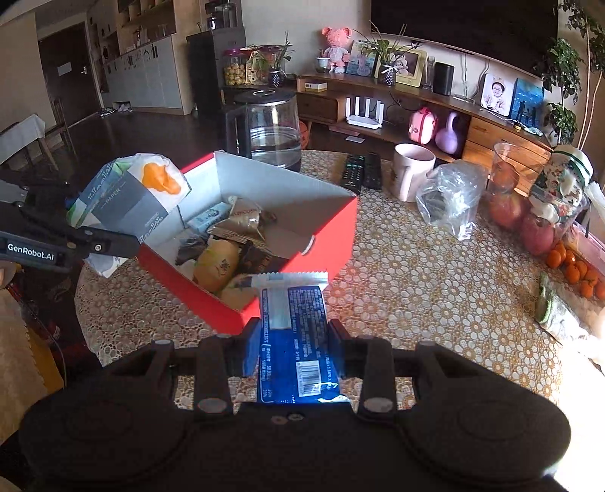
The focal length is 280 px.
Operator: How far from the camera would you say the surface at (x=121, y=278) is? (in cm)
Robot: 40.0 cm.
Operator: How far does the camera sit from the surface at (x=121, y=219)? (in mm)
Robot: 190 mm.
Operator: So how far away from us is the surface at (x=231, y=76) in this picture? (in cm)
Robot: 201.1 cm.
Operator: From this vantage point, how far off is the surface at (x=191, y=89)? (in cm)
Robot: 245.6 cm.
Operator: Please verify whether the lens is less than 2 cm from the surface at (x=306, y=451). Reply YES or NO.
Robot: NO.
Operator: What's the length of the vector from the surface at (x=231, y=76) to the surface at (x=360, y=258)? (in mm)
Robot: 2329 mm.
